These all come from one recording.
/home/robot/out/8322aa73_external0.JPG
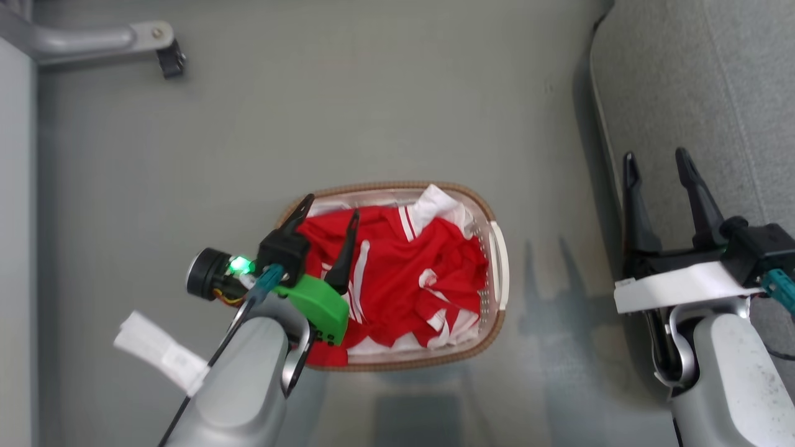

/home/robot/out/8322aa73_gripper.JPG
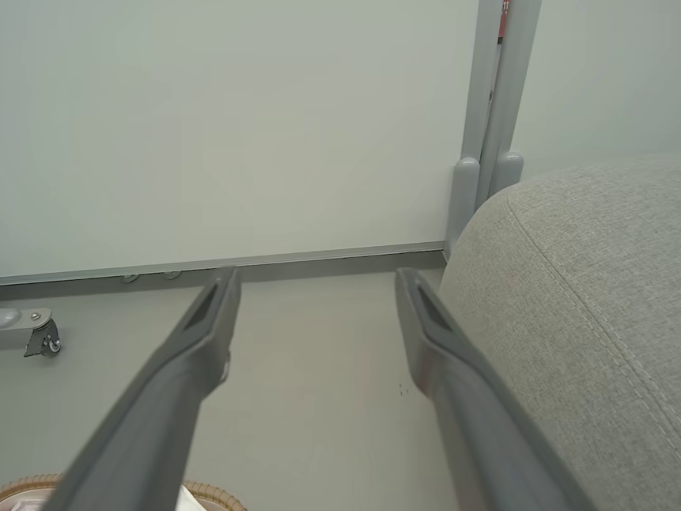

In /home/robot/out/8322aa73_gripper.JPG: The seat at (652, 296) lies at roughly 24cm from the camera.
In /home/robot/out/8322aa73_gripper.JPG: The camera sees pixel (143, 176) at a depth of 60cm.
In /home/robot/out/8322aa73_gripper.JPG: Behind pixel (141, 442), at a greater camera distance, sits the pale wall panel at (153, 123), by 49cm.
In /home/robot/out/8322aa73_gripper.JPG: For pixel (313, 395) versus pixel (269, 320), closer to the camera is pixel (313, 395).
